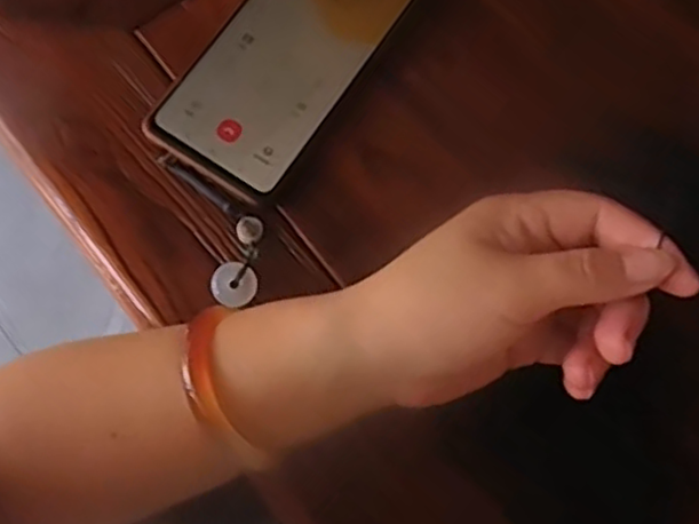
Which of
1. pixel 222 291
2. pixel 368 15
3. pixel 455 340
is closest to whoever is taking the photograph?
pixel 455 340

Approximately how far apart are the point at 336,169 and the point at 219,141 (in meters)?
0.06

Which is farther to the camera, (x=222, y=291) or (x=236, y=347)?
(x=222, y=291)

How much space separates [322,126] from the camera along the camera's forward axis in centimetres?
38.0

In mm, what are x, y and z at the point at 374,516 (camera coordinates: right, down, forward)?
(12, 131, 396)

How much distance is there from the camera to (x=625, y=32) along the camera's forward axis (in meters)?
0.42

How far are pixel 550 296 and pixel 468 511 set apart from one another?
174mm

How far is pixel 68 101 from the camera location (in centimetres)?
37.5

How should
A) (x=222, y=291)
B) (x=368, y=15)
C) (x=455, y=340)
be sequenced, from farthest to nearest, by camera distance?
1. (x=368, y=15)
2. (x=222, y=291)
3. (x=455, y=340)

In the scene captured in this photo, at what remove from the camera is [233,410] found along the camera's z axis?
0.974 ft

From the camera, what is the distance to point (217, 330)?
305 millimetres

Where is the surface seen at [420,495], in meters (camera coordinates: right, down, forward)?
(0.036, 0.121, 0.400)

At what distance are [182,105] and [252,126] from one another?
0.04 meters

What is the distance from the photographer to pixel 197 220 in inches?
14.60

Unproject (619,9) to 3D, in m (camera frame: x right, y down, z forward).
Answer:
(0.141, -0.133, 0.422)

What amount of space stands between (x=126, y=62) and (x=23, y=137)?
65 mm

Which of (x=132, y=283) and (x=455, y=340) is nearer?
(x=455, y=340)

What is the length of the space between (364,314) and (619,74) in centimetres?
21.9

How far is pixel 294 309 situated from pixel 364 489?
0.467ft

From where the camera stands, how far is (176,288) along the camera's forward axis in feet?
1.19

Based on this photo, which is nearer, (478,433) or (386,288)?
(386,288)

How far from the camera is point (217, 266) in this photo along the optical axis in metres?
0.36

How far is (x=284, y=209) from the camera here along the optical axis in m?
0.37
